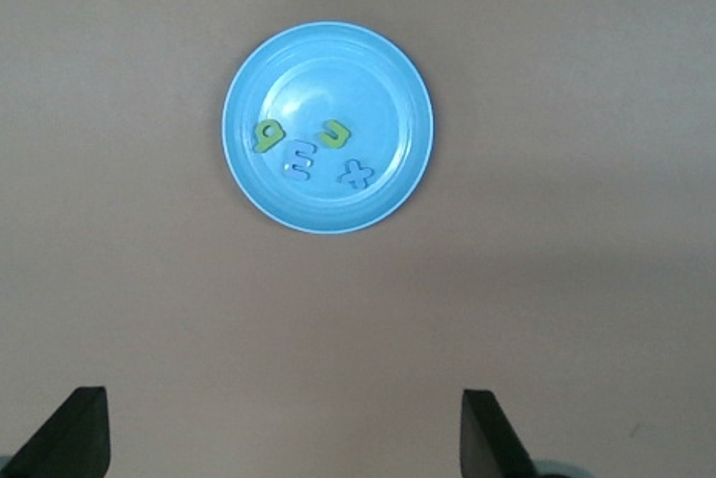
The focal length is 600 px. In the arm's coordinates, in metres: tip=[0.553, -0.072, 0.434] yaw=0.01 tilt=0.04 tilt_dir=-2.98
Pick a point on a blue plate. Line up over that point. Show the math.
Blue plate: at (328, 116)
Where the gripper would land: (327, 220)
Gap right in the picture ≈ 0.003 m
Gap up in the picture ≈ 0.100 m
Picture right, in the arm's axes = (cos(yaw), sin(yaw)) = (cos(0.01), sin(0.01)) = (1.000, 0.010)
Picture up, in the arm's axes = (-sin(yaw), cos(yaw)) = (-0.010, 1.000)
Move = gap right × picture right + gap up × picture up = 0.003 × (1.000, 0.010) + 0.100 × (-0.010, 1.000) = (0.002, 0.100) m
New position = tip + move = (0.553, -0.072) + (0.002, 0.100) = (0.555, 0.028) m
Length of the move = √(0.002² + 0.100²) = 0.100 m
Lined up already (within 0.02 m)? 0.100 ≥ 0.02, so no
